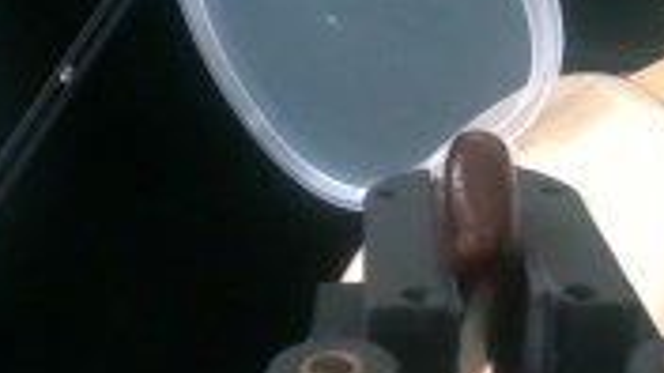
In the real scene, the spot at pixel 81,322 and the spot at pixel 20,137 are separated by 27.6 cm, point to point.
The image puts the spot at pixel 81,322 at a depth of 117.9 cm.
By my estimate, the spot at pixel 20,137 is 119.2 cm from the camera.
The range from the camera to the spot at pixel 254,205 is 131.8 cm.
